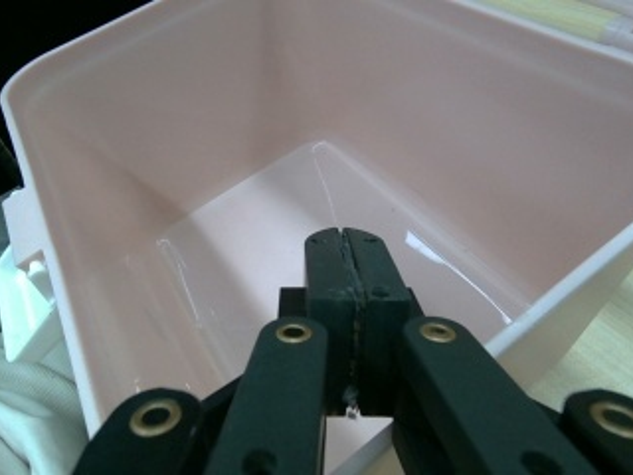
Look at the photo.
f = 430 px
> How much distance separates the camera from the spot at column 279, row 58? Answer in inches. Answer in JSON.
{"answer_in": 9.9}
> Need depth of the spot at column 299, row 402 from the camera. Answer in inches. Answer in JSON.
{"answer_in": 2.1}
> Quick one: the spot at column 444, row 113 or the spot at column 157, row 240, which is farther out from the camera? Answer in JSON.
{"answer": "spot at column 157, row 240"}
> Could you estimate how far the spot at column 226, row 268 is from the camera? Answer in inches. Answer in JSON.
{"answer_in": 10.2}
